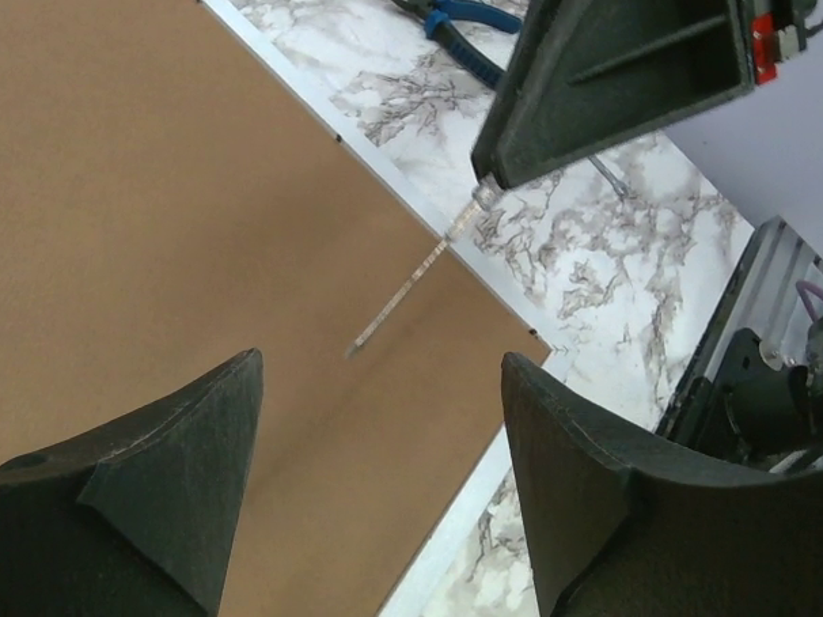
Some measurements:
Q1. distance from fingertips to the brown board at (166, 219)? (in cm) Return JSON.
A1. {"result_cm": 20.4}

